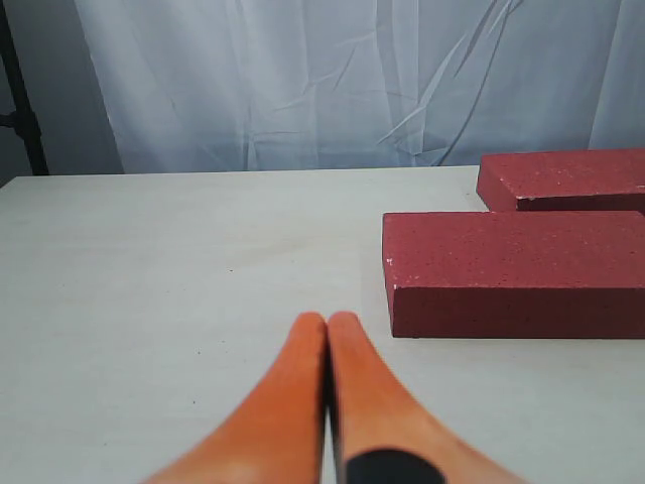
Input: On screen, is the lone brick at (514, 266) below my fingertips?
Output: no
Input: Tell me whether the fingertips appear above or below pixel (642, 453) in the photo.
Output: above
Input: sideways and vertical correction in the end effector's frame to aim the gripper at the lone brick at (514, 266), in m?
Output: right 0.149 / down 0.099
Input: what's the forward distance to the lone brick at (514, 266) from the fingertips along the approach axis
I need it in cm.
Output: 25.1
